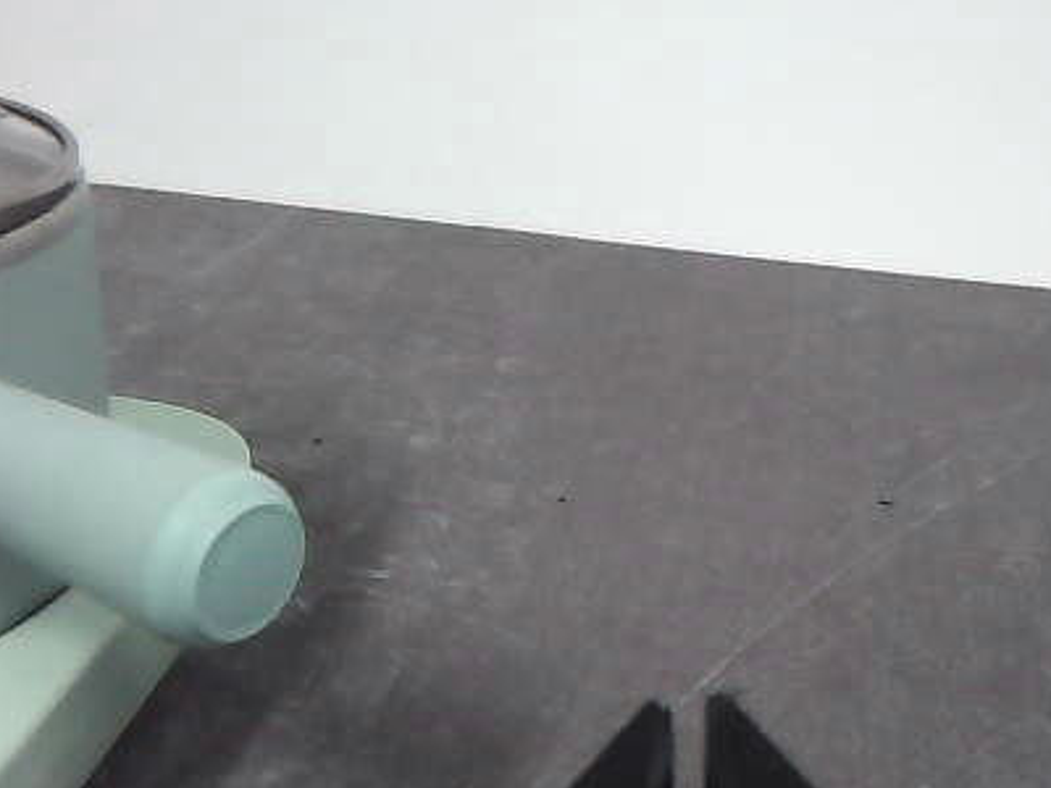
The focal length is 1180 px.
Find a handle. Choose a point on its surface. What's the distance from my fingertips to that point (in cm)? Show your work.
Where the fingertips would meet: at (692, 740), depth ≈ 12.3 cm
Handle: at (185, 539), depth ≈ 19.1 cm
Ahead = object depth − fingertip depth = 19.1 − 12.3 = 6.8 cm
Right of the fingertips ≈ -8.1 cm
Down from the fingertips ≈ -1.6 cm
Distance = √(ahead² + right² + down²) = √(6.8² + (-8.1)² + (-1.6)²) = 10.7 cm
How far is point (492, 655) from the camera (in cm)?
36.2
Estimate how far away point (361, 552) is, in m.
0.405
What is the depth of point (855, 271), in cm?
72.9
